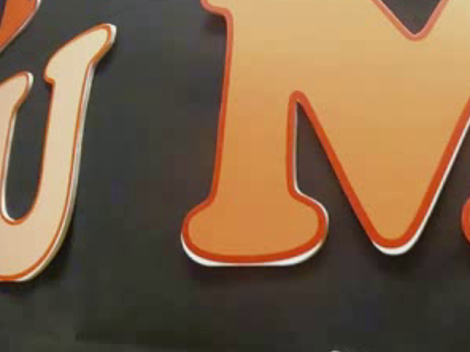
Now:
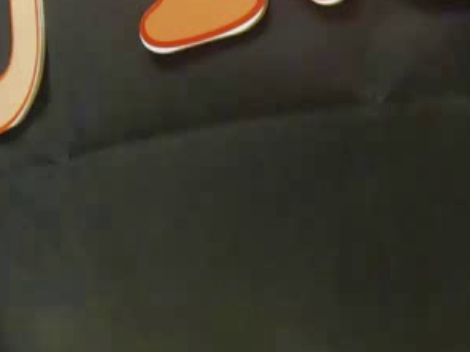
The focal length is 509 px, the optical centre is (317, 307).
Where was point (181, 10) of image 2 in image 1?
[231, 219]
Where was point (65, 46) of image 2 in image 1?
[96, 212]
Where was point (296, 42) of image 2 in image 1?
[347, 287]
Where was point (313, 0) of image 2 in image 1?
[376, 246]
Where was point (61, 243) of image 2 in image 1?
out of view
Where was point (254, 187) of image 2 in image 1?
out of view
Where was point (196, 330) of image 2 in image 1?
out of view
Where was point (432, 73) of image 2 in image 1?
out of view
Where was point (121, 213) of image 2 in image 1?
out of view
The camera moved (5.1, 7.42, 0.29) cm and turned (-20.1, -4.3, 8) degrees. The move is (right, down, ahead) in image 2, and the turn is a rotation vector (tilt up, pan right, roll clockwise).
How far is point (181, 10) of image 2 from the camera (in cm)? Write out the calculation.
In image 1: (231, 219)
Lens distortion: too large to triangulate
Depth by eye ~ 33.0 cm
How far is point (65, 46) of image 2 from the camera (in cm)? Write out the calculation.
In image 1: (96, 212)
Lens distortion: too large to triangulate
Depth by eye ~ 39.0 cm
